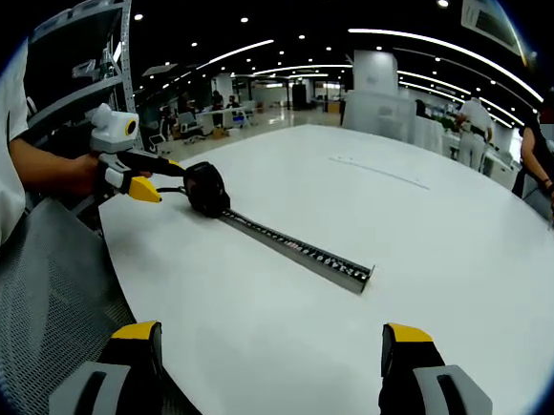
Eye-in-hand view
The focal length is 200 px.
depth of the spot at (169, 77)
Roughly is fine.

About 450cm from the camera.

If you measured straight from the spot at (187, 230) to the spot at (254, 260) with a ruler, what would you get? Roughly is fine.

About 15cm, straight-line.

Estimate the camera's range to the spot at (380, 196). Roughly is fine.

Roughly 34cm from the viewpoint.

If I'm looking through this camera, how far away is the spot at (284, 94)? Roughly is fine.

Somewhere near 552cm.

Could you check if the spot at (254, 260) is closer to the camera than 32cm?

yes

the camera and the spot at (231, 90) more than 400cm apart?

yes

